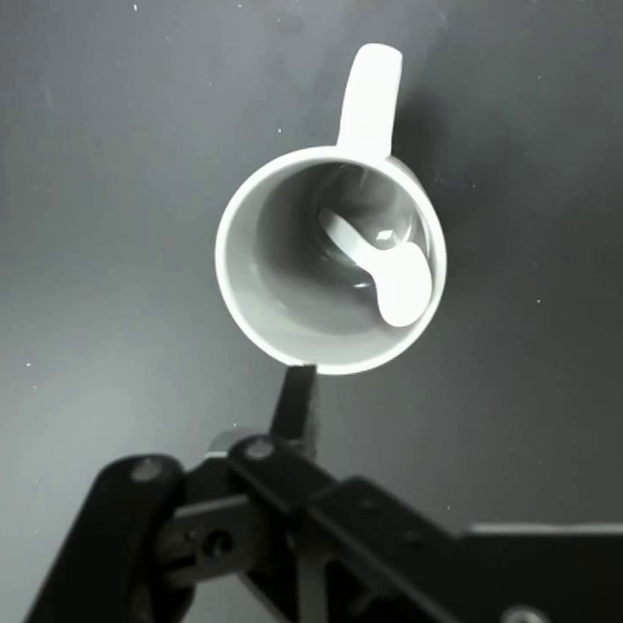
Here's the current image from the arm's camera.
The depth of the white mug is 27.2 centimetres.
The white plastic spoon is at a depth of 24.1 centimetres.
